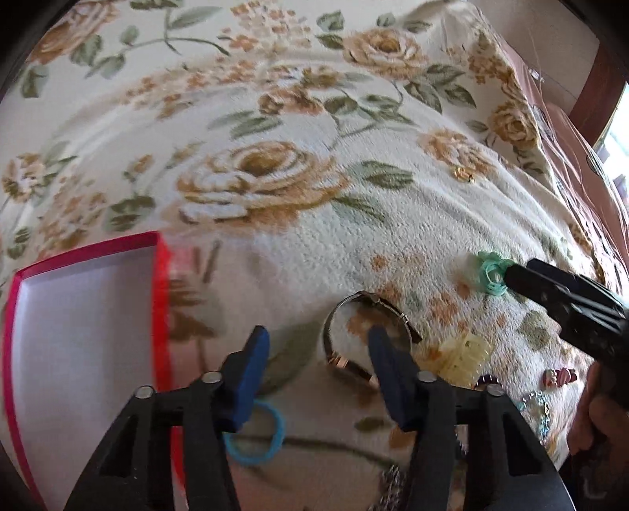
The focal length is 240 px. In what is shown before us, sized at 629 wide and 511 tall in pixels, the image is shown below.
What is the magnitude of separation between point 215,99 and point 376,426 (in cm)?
36.9

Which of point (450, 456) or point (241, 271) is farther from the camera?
point (241, 271)

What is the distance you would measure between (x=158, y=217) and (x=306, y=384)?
0.16m

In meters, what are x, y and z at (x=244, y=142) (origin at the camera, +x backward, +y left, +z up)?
(-0.205, 0.072, 0.124)

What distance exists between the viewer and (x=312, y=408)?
115mm

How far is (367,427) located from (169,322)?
0.438ft

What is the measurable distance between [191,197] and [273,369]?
0.14 m

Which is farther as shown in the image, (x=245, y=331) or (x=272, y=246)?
(x=272, y=246)

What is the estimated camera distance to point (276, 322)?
135mm

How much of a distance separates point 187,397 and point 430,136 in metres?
0.35

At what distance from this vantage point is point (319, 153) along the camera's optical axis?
207 mm

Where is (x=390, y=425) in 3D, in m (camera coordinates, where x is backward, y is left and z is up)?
(-0.113, -0.040, -0.088)

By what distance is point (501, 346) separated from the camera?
0.14 m

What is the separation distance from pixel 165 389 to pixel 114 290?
0.08 m

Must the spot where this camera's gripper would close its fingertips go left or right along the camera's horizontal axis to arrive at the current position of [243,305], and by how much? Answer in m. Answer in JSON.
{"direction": "left", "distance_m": 0.044}

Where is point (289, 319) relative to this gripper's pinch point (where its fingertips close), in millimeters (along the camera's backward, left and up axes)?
(-6, 17, 6)

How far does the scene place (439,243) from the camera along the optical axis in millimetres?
171

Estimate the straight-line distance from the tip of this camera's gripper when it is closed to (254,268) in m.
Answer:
0.06

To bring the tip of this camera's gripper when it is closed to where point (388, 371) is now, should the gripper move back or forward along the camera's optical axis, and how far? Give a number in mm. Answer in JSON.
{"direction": "back", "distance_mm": 48}

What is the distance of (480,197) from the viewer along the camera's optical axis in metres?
0.21

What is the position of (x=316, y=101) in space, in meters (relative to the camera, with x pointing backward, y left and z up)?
(-0.259, 0.004, 0.217)

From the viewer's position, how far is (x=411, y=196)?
19.3cm

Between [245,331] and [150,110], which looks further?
[150,110]

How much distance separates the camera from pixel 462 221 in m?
0.19

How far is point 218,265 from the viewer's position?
147 millimetres

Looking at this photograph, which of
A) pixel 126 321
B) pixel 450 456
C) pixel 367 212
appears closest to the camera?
pixel 450 456

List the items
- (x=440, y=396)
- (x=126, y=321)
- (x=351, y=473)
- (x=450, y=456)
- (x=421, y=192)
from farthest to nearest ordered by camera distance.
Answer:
(x=421, y=192) > (x=126, y=321) > (x=351, y=473) > (x=440, y=396) > (x=450, y=456)
